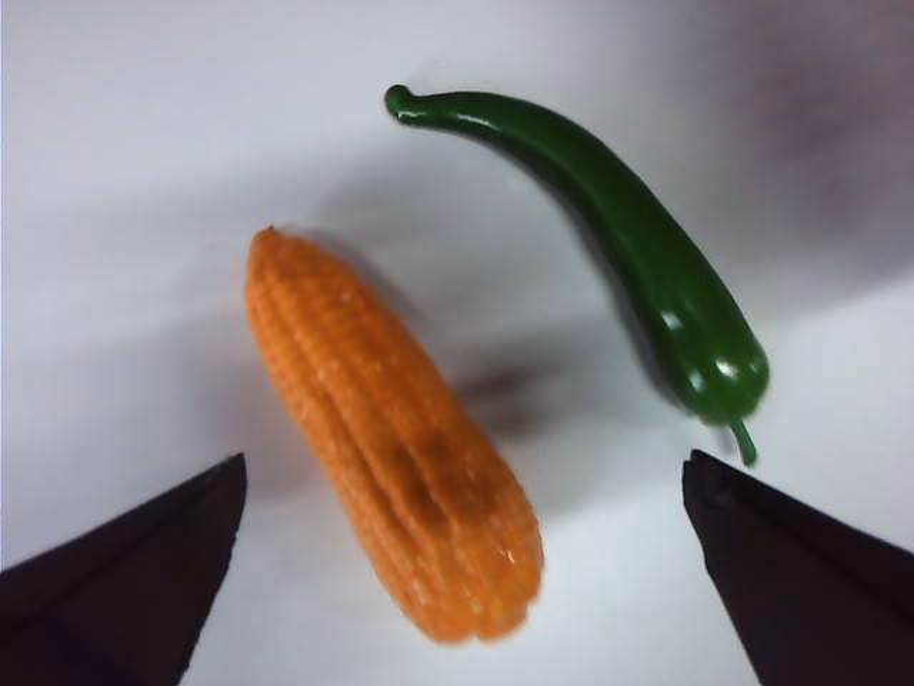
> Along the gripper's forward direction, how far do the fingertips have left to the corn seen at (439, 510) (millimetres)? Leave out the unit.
22
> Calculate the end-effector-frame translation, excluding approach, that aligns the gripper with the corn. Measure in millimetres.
7 left, then 24 down
